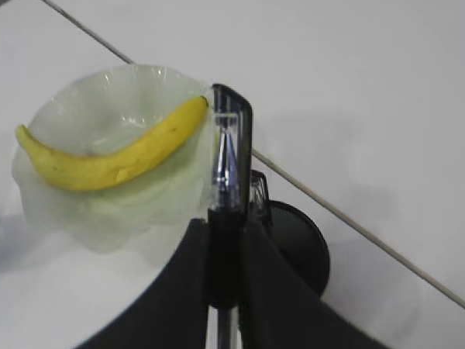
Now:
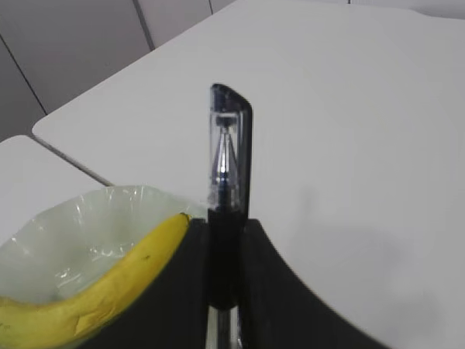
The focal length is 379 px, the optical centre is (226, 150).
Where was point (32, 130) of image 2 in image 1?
out of view
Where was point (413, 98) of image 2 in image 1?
[420, 7]
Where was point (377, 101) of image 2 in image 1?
[387, 6]
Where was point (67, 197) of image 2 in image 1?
[88, 66]
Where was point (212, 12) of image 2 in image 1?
out of view
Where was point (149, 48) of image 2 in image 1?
out of view
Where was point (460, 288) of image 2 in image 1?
[417, 176]
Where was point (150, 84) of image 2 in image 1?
out of view
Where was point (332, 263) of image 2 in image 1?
[322, 148]
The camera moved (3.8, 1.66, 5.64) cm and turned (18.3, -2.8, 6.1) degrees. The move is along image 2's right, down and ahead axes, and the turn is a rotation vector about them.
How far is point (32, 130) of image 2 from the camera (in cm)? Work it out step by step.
In image 1: out of view, so can't triangulate
Depth: about 66.1 cm
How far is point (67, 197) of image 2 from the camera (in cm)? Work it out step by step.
In image 1: (88, 66)
Lens distortion: small
With the camera's turn undone = (88, 66) rotated by (-18.3, 2.8, -6.1) degrees = (109, 202)
Disparity in x = 109 - 67 = 42 px
Pixels from centre = 109 - 226 = -117 px
Depth = (focal length * move right - pixels from centre * move ahead) / disparity = (379 * 3.8 - (-117) * 5.64) / 42 = (1440.2 - (-659.88)) / 42 = 2100.08 / 42 = 50.0 cm
